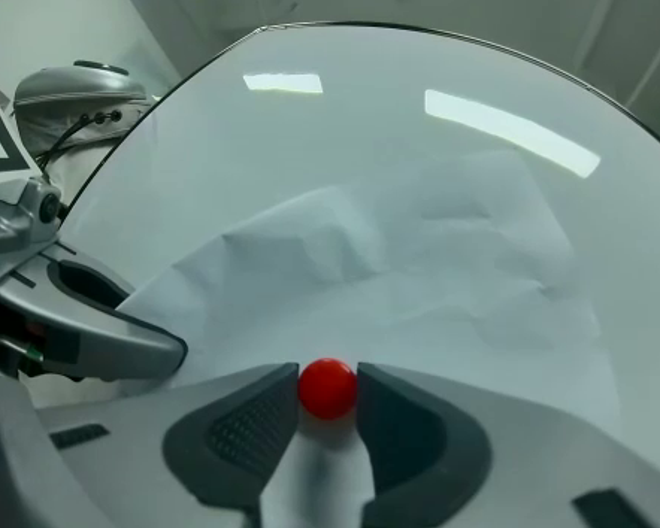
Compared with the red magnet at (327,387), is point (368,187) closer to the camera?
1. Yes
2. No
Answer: 2. No
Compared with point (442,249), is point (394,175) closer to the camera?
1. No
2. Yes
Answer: 1. No
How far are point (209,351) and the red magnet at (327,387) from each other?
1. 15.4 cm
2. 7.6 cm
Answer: 2. 7.6 cm
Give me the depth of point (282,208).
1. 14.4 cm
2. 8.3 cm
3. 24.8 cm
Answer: 1. 14.4 cm
